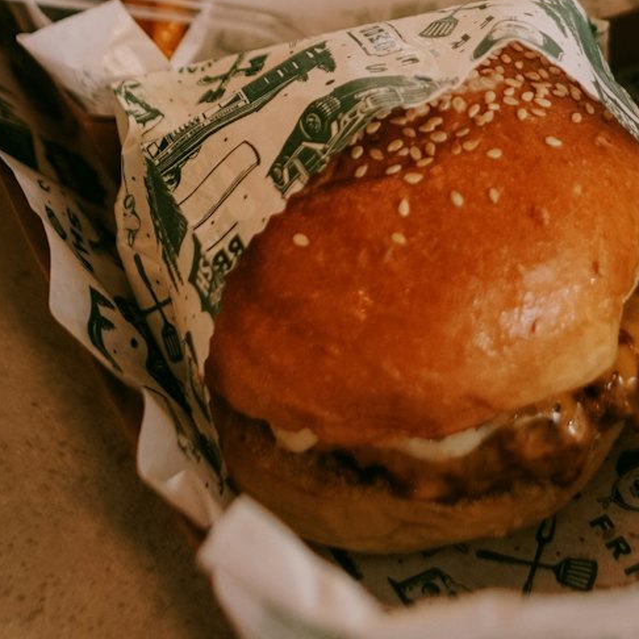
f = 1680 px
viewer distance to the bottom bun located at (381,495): 0.359m
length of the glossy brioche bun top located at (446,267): 0.105m
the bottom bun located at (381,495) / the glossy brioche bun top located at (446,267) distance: 0.050m
